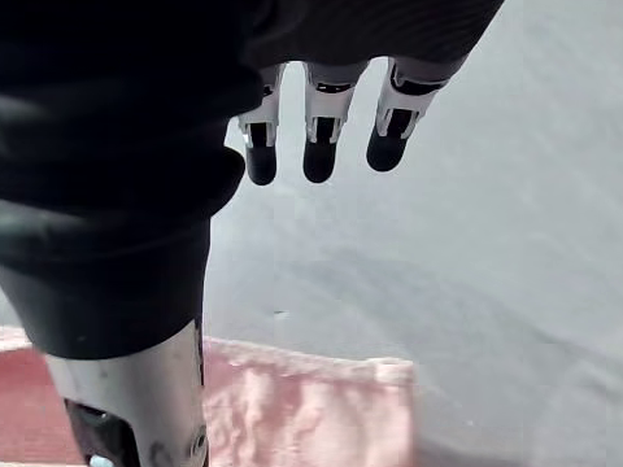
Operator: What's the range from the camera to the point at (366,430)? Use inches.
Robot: 7.5 inches.
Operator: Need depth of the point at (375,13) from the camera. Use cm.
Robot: 6.6 centimeters.
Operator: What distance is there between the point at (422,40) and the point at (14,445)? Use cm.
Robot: 21.1 centimeters.
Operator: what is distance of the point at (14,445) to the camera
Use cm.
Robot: 15.3 centimeters.
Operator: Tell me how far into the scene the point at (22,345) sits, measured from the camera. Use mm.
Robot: 167 millimeters.
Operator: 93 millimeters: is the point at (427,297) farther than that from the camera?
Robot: Yes.
